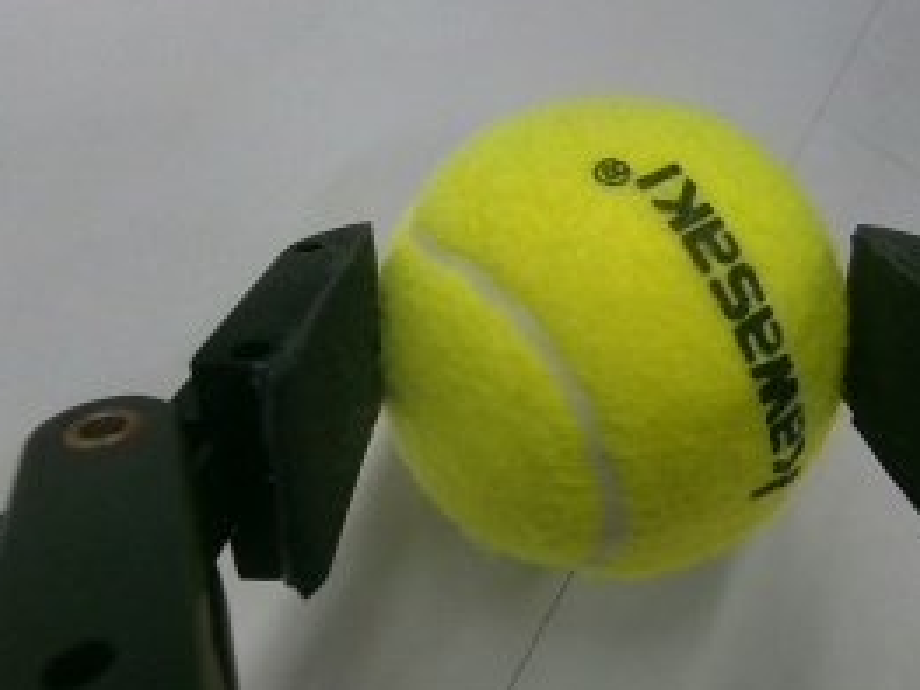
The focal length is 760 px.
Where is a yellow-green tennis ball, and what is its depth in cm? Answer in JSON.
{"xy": [617, 295], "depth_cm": 7.8}
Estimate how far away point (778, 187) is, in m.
0.090
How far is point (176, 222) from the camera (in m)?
0.142
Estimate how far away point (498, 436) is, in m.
0.083
